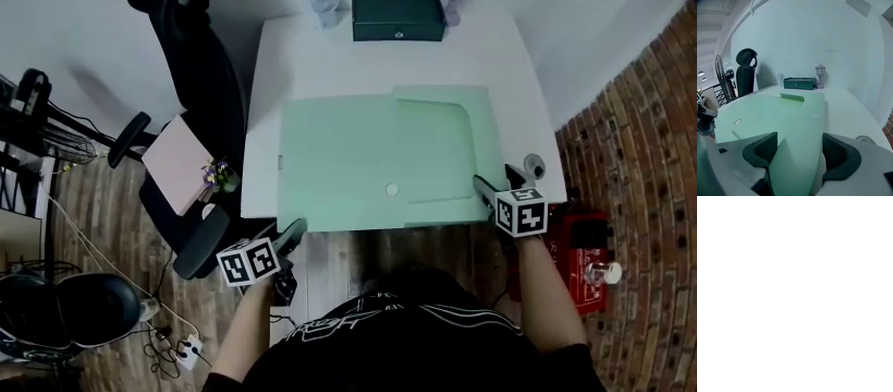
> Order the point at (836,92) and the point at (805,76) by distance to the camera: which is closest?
the point at (836,92)
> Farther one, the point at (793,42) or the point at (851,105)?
the point at (793,42)
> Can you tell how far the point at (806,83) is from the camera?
~436mm
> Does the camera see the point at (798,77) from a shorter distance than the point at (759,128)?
no
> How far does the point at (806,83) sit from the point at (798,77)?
~186mm
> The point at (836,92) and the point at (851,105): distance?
~178mm
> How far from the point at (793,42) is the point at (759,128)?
~672mm
